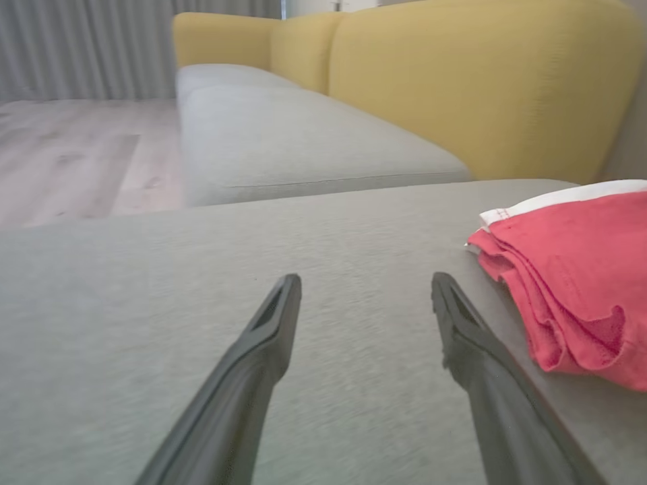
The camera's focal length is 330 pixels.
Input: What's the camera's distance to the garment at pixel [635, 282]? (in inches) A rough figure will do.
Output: 6 in
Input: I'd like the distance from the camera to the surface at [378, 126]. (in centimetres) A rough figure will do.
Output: 82 cm
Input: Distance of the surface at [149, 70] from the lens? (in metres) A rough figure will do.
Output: 3.06 m
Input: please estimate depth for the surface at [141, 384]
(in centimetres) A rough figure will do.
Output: 16 cm
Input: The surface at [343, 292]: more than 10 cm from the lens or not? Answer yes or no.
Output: yes
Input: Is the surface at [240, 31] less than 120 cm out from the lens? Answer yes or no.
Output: no
